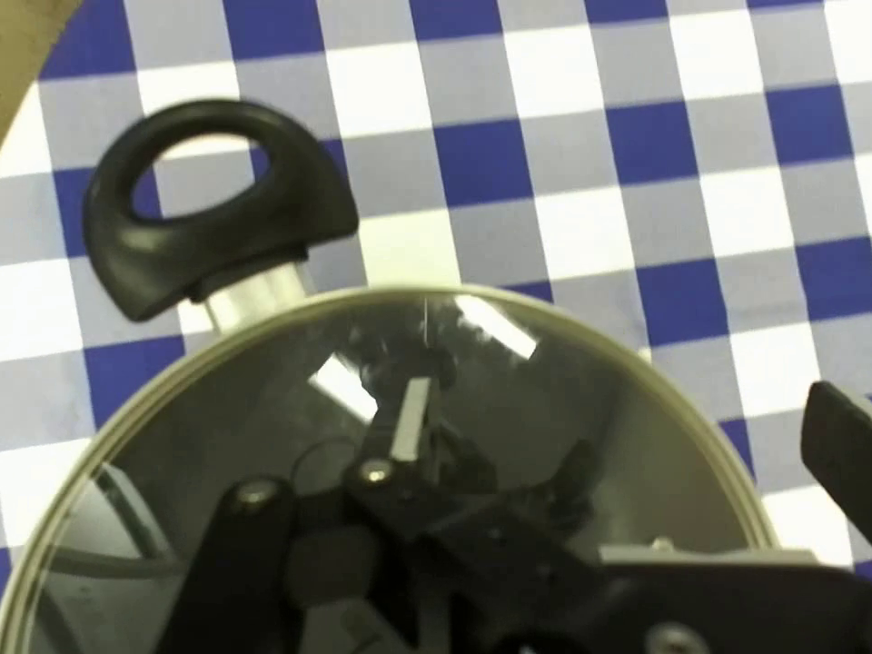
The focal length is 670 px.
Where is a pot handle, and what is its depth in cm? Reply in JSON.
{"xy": [219, 240], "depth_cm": 21.3}
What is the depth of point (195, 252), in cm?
21.2
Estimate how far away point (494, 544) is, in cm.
9.2
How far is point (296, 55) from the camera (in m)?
0.322
